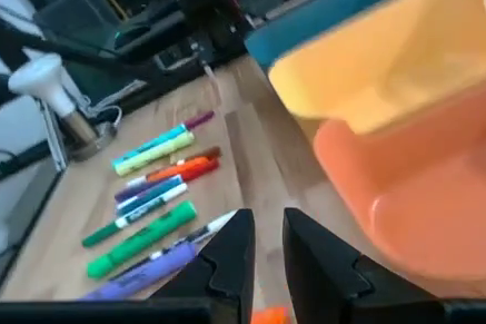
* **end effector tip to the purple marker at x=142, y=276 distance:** 9.3 inches
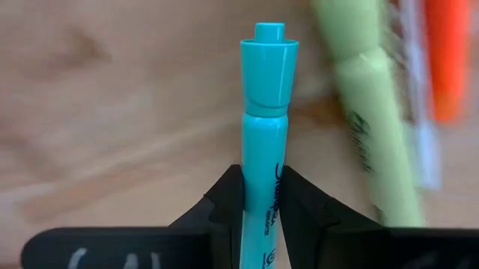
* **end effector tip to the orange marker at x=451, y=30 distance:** 3.4 inches
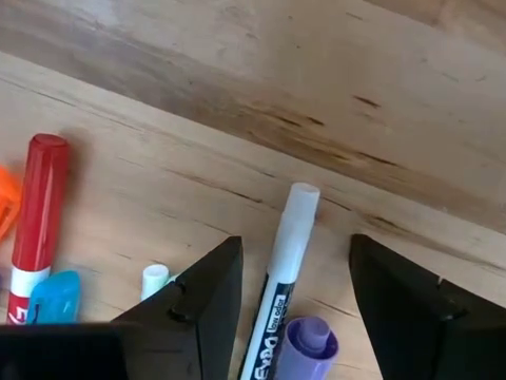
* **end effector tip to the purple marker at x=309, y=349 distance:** 1.2 inches
